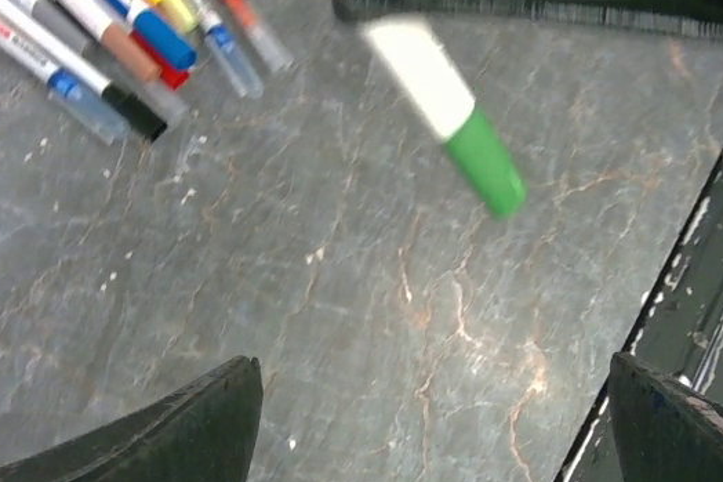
Where does the pen at pixel column 75, row 97 sit, left or right, with respect to the gripper? Tell me briefly.
The pen at pixel column 75, row 97? left.

please estimate depth for the pen at pixel column 75, row 97
Give it in centimeters. Tell me briefly.
About 30.8 cm.

